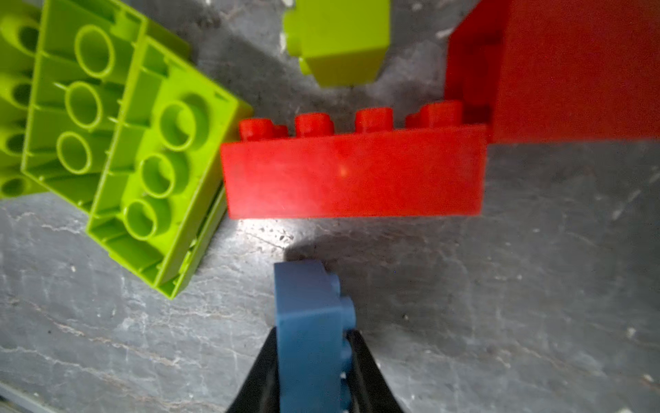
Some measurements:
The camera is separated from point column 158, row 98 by 0.071 metres.
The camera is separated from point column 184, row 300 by 0.109 metres.
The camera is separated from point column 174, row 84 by 0.068 metres.
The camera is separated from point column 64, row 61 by 0.073 metres.
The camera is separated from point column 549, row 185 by 0.076 metres.
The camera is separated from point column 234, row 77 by 0.083 metres.
